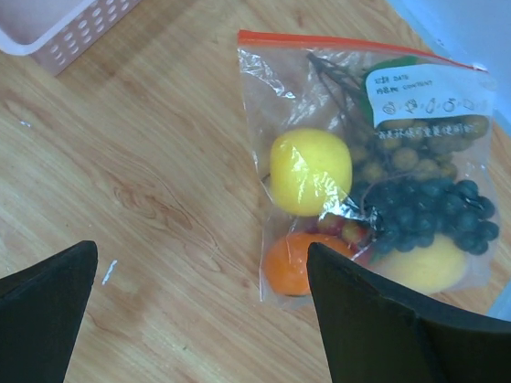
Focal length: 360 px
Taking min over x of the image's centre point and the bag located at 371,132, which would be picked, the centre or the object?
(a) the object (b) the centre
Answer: b
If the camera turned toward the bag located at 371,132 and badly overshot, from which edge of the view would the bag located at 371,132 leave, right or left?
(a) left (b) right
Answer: a
